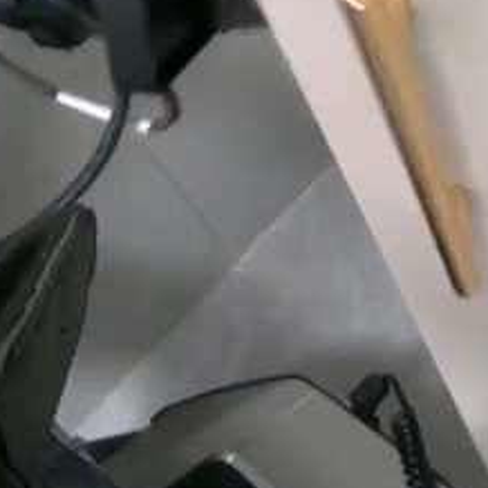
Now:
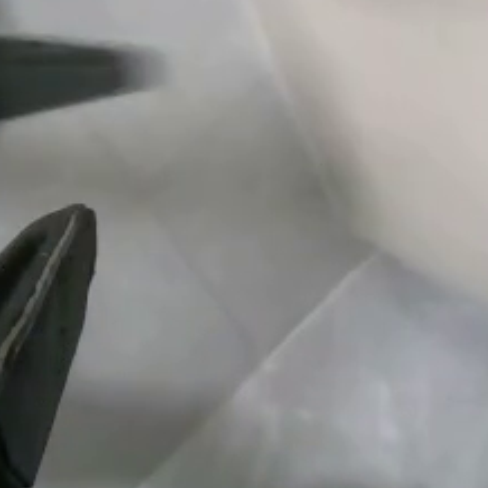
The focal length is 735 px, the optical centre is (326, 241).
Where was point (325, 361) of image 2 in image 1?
[301, 243]
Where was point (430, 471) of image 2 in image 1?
[410, 341]
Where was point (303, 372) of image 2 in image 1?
[278, 256]
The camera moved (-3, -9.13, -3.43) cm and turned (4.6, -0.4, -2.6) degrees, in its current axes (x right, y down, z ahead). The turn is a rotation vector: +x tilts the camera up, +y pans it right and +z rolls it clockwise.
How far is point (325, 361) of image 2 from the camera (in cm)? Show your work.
In image 1: (301, 243)
Lens distortion: small
With the camera's turn undone = (301, 243) rotated by (-4.6, 0.4, 2.6) degrees = (305, 301)
Parallax in y = 301 − 361 = -60 px
Pixels from centre = 301 − 241 = 60 px
Depth = (focal length × move down − pixels from centre × move ahead) / parallax = (735 × (-9.13) − 60 × (-3.43)) / (-60) = (-6710.55 − (-205.8)) / (-60) = -6504.75 / (-60) = 108.4 cm
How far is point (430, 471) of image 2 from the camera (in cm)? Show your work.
In image 1: (410, 341)
Lens distortion: small
With the camera's turn undone = (410, 341) rotated by (-4.6, 0.4, 2.6) degrees = (410, 406)
Parallax in y = 406 − 471 = -65 px
Pixels from centre = 406 − 241 = 165 px
Depth = (focal length × move down − pixels from centre × move ahead) / parallax = (735 × (-9.13) − 165 × (-3.43)) / (-65) = (-6710.55 − (-565.95)) / (-65) = -6144.6 / (-65) = 94.5 cm
